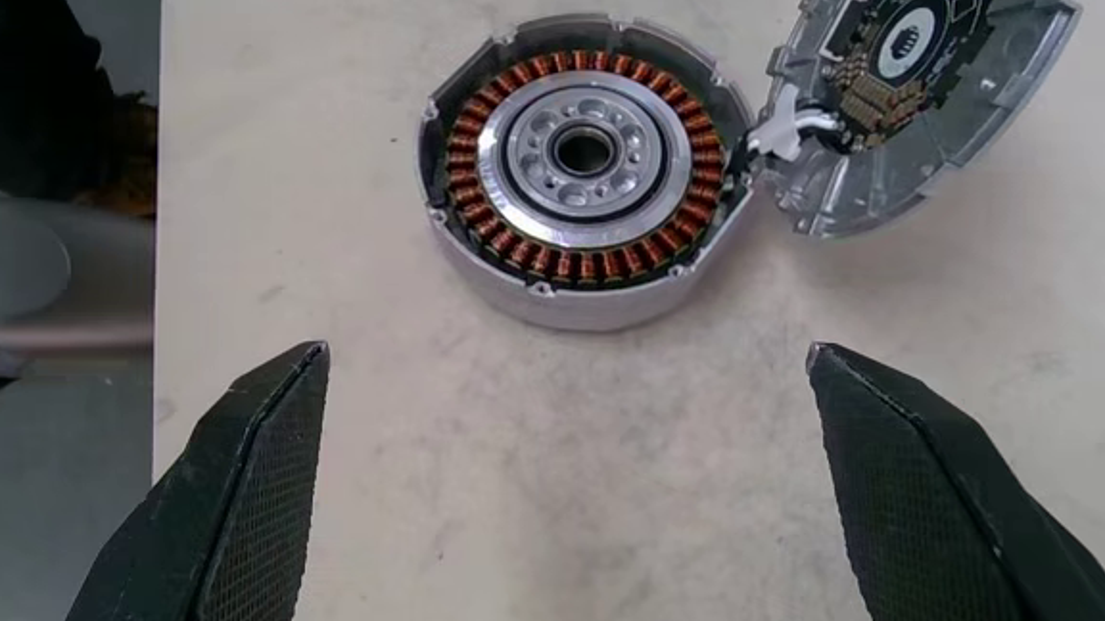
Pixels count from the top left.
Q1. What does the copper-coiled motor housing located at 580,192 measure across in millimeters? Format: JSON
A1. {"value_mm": 83}

